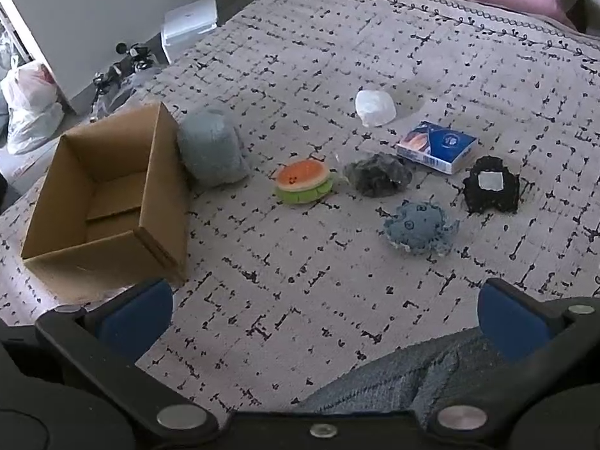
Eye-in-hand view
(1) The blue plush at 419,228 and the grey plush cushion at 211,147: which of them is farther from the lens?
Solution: the grey plush cushion
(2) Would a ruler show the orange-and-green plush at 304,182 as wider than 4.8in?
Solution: no
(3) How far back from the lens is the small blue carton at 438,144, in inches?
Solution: about 18.6in
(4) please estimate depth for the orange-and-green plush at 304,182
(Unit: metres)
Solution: about 0.473m
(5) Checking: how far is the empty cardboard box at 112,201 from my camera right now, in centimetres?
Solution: about 56.0cm
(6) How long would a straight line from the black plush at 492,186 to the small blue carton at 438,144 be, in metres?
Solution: about 0.072m
